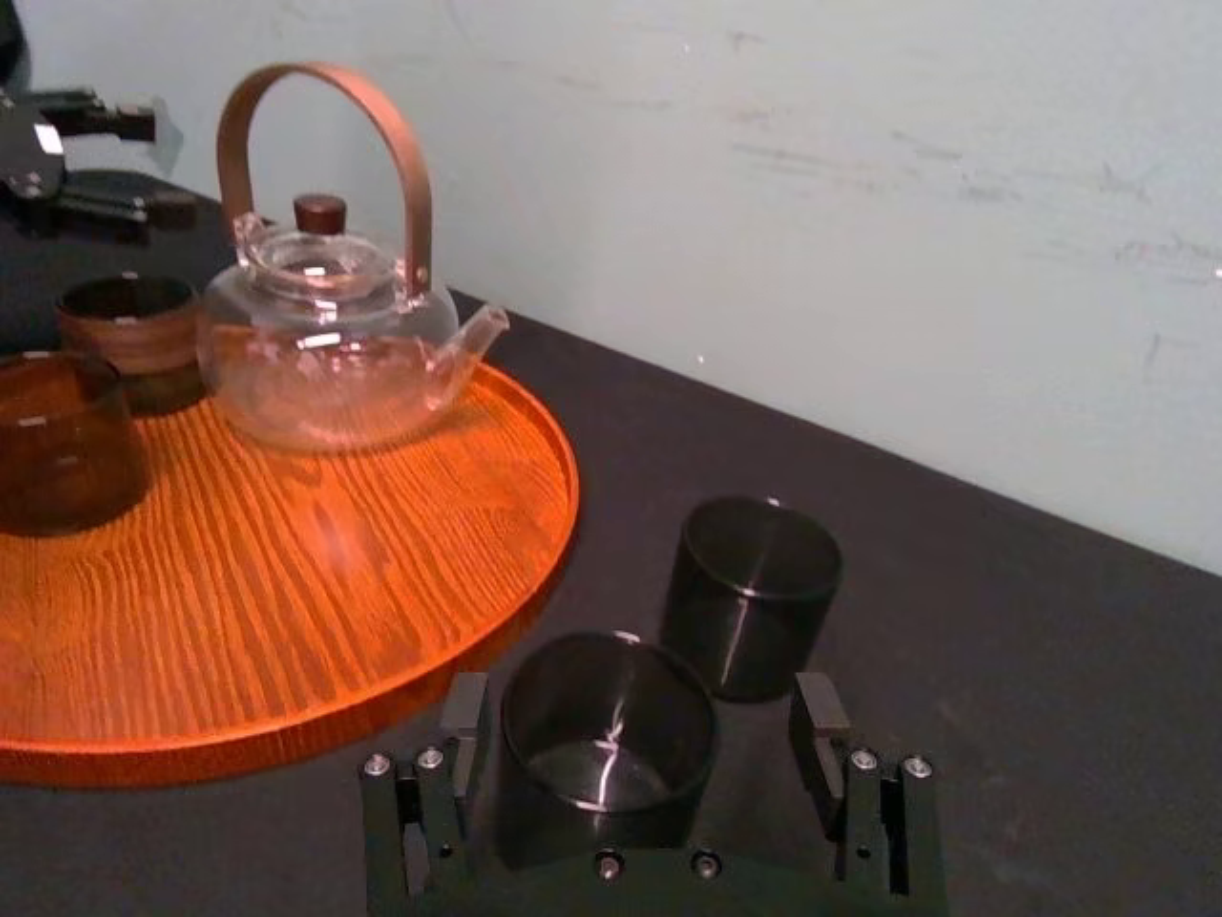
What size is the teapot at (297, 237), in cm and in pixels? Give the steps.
Real size ~ 18.9 cm
Edge pixels: (227, 101), (400, 437)
Size in pixels = sqrt((400 - 227)**2 + (437 - 101)**2) = 378 px
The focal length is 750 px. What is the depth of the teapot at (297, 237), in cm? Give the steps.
Depth = focal length * real size / size in pixels = 750 * 18.9 / 378 = 37.5 cm
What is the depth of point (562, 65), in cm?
51.9
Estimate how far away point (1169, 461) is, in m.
0.431
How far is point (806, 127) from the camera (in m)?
0.454
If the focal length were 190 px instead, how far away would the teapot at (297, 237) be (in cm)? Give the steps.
Depth = focal length * real size / size in pixels = 190 * 18.9 / 378 = 9.5 cm
